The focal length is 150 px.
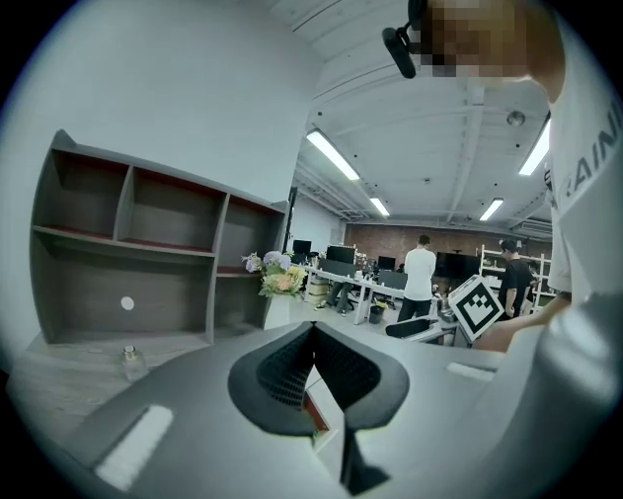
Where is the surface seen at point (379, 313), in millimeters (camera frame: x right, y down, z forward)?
(1201, 1138, 2382)

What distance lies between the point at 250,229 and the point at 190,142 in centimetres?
43.4

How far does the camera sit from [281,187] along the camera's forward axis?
0.744m

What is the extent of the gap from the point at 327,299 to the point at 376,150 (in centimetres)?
296.5

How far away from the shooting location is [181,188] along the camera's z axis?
397 millimetres

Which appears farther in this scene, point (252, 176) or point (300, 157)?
point (300, 157)

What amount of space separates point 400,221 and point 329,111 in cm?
408.5

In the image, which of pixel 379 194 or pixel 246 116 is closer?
pixel 246 116

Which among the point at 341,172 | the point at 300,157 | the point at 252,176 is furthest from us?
the point at 341,172

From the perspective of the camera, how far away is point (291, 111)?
69.7 cm

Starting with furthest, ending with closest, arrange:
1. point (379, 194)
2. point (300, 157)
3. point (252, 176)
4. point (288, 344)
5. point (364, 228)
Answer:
1. point (364, 228)
2. point (379, 194)
3. point (300, 157)
4. point (252, 176)
5. point (288, 344)

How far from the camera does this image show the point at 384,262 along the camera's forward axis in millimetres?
4528

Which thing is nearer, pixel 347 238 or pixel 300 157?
pixel 300 157

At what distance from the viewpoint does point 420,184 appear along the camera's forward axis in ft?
8.427

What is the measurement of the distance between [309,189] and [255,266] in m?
3.851

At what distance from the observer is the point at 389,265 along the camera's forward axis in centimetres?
442.6

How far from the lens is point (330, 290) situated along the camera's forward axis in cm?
342.6

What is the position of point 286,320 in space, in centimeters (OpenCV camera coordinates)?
(-9.3, 26.7, 52.5)

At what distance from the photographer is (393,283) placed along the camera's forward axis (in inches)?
81.65

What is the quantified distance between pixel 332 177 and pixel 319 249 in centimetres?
233.6

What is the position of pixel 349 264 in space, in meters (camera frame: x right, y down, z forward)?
(0.659, 0.261, 2.565)

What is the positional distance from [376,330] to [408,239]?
3.366 meters

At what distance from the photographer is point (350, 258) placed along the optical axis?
2.654 m
